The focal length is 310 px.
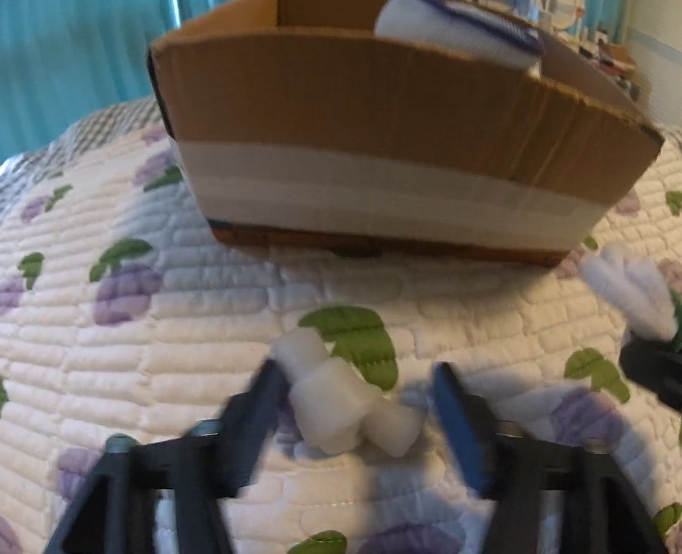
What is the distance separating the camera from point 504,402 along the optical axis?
0.12 metres

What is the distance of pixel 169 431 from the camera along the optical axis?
0.11 meters

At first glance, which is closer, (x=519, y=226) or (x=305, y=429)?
(x=305, y=429)

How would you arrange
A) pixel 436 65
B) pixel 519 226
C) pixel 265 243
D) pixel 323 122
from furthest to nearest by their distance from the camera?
1. pixel 265 243
2. pixel 519 226
3. pixel 323 122
4. pixel 436 65

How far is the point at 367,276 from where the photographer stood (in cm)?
15.5

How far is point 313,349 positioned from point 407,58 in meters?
0.10

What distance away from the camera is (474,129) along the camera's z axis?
0.289 feet

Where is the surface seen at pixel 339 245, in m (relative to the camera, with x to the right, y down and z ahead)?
(-0.001, -0.016, 0.157)

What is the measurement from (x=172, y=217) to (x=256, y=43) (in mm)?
134

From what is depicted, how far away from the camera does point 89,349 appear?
0.12 meters

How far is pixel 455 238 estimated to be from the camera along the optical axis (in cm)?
14.0

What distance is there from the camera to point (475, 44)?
2.67 inches

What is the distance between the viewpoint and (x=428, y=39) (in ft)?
0.25

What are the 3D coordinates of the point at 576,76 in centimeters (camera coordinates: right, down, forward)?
(15.1, -13.5, 12.9)

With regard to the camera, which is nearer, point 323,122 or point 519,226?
point 323,122

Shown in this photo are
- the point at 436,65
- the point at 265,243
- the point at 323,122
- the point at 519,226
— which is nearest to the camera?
the point at 436,65

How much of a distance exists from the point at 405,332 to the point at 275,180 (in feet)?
0.28

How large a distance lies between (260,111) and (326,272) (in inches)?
3.41

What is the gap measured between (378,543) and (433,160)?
13.9 centimetres

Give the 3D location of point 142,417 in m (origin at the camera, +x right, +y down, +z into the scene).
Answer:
(-0.088, 0.060, 0.108)

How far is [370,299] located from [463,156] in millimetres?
78

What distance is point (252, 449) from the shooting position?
0.08 meters
